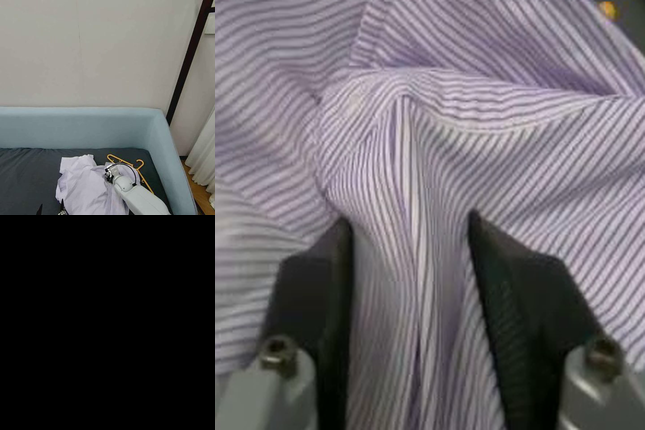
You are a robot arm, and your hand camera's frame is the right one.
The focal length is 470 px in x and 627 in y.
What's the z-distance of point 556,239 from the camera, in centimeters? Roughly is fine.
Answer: ~15 centimeters
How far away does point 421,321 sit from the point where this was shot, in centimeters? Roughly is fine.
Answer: ~12 centimeters
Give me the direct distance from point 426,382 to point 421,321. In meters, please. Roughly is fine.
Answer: ~0.01 meters
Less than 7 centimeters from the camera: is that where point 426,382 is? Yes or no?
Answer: No
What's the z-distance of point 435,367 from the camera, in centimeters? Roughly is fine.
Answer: ~12 centimeters
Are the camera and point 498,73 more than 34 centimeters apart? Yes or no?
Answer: No
